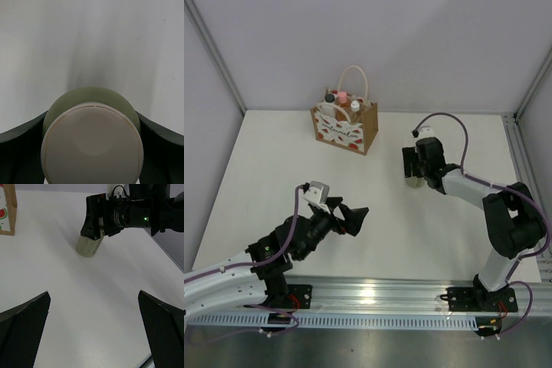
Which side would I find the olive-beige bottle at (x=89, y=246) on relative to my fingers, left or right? Left.
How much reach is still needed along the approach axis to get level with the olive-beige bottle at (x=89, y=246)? 275 mm.
